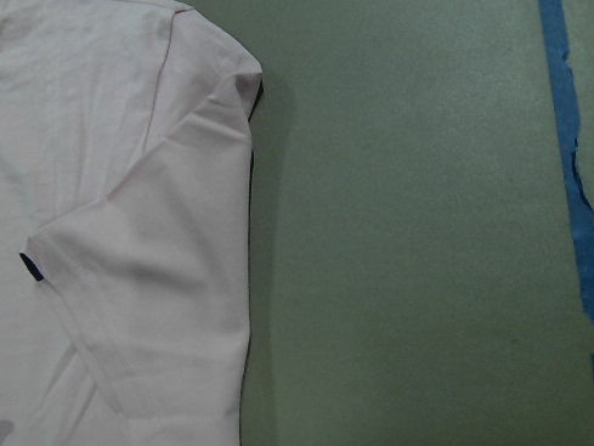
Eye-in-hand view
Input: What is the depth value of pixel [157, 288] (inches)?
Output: Pixel [157, 288] has a depth from the camera of 10.7 inches.
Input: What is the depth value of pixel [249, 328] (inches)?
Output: Pixel [249, 328] has a depth from the camera of 10.3 inches.
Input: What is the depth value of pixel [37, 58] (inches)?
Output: Pixel [37, 58] has a depth from the camera of 12.8 inches.
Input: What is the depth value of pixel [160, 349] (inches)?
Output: Pixel [160, 349] has a depth from the camera of 10.3 inches.
